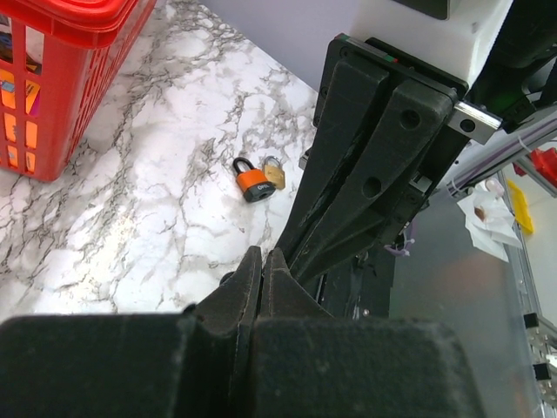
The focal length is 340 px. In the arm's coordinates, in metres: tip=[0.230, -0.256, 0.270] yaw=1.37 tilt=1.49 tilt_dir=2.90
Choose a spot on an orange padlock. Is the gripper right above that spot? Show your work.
Orange padlock: pixel (254, 182)
Spot straight below the gripper: (146, 361)
Gap right in the picture ≈ 0.092 m
Gap up in the picture ≈ 0.245 m
Picture right, in the arm's axes = (cos(yaw), sin(yaw)) = (cos(1.37), sin(1.37)) = (0.199, 0.980)
Picture up, in the arm's axes = (-sin(yaw), cos(yaw)) = (-0.980, 0.199)
Move = gap right * picture right + gap up * picture up = 0.092 * (0.199, 0.980) + 0.245 * (-0.980, 0.199) = (-0.222, 0.139) m
Target = tip + move = (0.230, -0.256) + (-0.222, 0.139) = (0.008, -0.117) m
Distance to move = sqrt((-0.222)^2 + 0.139^2) = 0.262 m
Lined up (within 0.02 m)? 0.262 >= 0.02, so no
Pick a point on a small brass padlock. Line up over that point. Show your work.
Small brass padlock: pixel (274, 172)
Spot straight below the gripper: (146, 361)
Gap right in the picture ≈ 0.129 m
Gap up in the picture ≈ 0.287 m
Picture right, in the arm's axes = (cos(yaw), sin(yaw)) = (cos(1.37), sin(1.37)) = (0.199, 0.980)
Picture up, in the arm's axes = (-sin(yaw), cos(yaw)) = (-0.980, 0.199)
Move = gap right * picture right + gap up * picture up = 0.129 * (0.199, 0.980) + 0.287 * (-0.980, 0.199) = (-0.256, 0.184) m
Target = tip + move = (0.230, -0.256) + (-0.256, 0.184) = (-0.026, -0.072) m
Distance to move = sqrt((-0.256)^2 + 0.184^2) = 0.315 m
Lined up before the move (within 0.02 m)? 0.315 >= 0.02, so no
